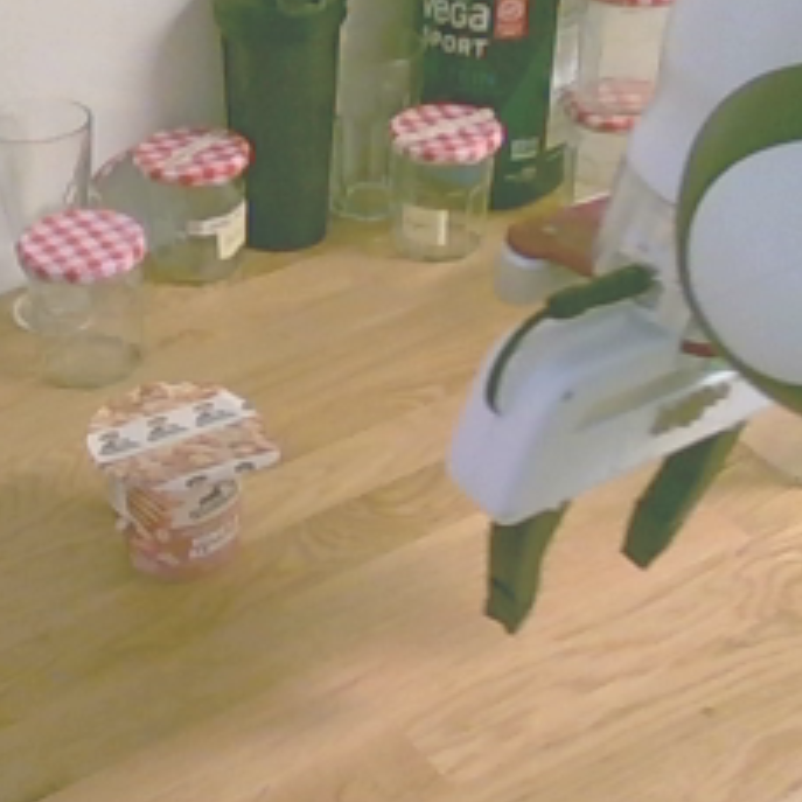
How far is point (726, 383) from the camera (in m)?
0.557
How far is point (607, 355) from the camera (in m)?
0.493
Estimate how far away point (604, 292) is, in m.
0.491
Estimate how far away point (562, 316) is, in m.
0.482
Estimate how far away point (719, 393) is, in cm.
55.9
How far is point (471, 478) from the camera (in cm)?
52.4
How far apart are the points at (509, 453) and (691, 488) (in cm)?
16.0
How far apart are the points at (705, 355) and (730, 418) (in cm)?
7.6
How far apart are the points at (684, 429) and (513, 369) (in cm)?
11.4
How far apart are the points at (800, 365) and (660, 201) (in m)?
0.137
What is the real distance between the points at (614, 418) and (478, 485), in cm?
5.8
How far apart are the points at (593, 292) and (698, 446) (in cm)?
15.3
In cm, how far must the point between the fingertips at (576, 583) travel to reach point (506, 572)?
6.1
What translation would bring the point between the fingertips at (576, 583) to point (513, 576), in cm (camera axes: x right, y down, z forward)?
-4.0, -0.8, -4.8
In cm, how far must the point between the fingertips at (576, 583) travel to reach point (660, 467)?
6.6
